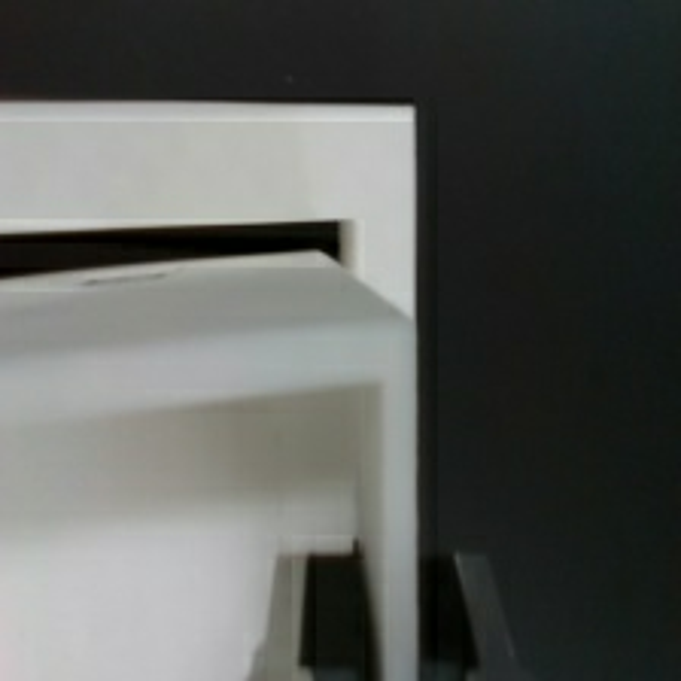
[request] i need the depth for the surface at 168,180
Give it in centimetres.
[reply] 14 centimetres.
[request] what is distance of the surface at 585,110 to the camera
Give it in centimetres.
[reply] 20 centimetres.
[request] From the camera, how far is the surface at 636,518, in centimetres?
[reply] 22 centimetres.
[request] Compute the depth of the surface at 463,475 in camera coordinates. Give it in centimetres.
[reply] 20 centimetres.
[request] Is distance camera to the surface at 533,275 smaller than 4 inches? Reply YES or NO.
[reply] NO.
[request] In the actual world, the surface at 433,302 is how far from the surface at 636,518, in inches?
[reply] 4 inches.
